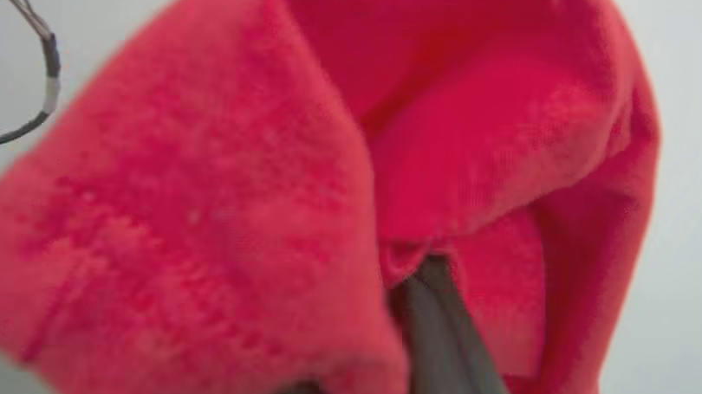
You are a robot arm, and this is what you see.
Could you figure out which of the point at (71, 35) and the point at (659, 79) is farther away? The point at (71, 35)
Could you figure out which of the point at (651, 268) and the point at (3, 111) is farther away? The point at (3, 111)
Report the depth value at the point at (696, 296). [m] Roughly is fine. About 0.42 metres
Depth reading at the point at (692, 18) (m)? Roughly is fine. About 0.38 metres
